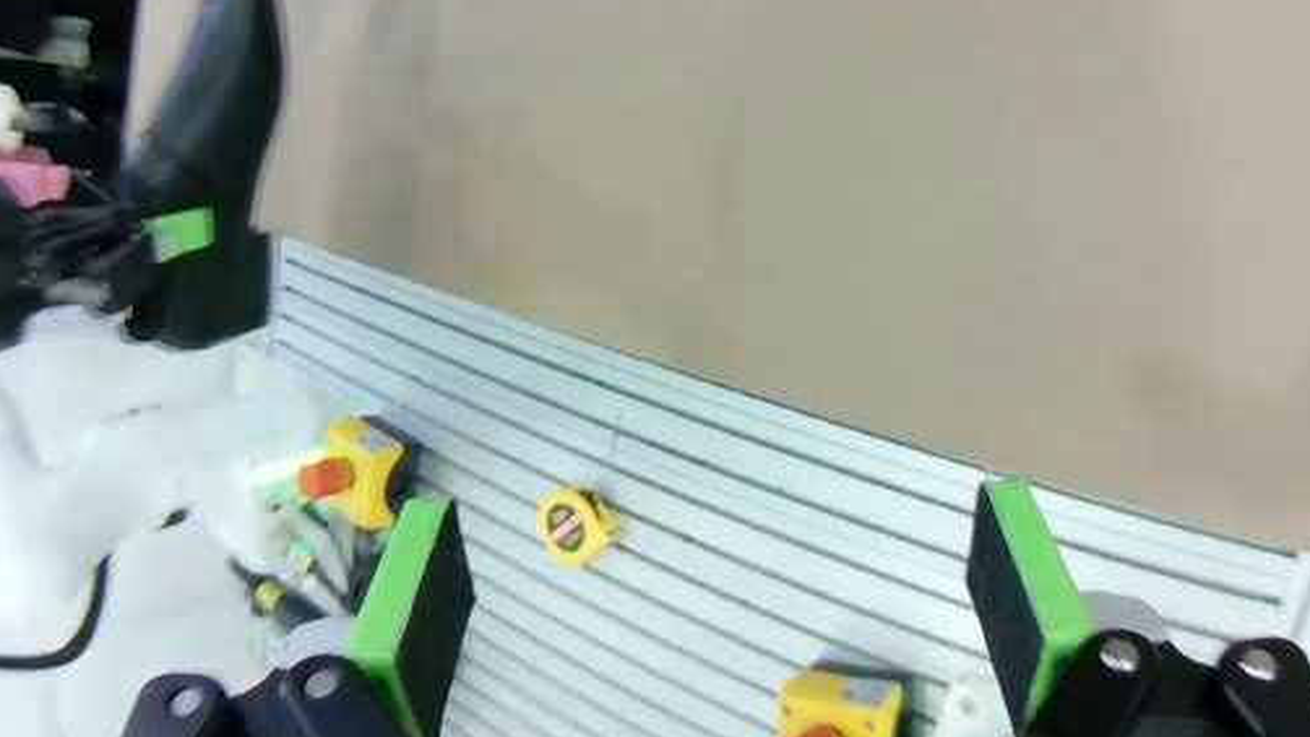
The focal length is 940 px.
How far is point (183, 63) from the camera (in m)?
0.486
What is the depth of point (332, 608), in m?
0.879
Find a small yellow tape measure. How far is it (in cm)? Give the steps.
Location: (579, 527)
Edges: (553, 493), (598, 553)
Span in pixels = √((598 − 553)² + (553 − 493)²) = 75 px
Real span ≈ 5.8 cm
Distance = focal length × real span ÷ span in pixels = 940 × 5.8 ÷ 75 = 72.7 cm
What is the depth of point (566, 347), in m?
0.723
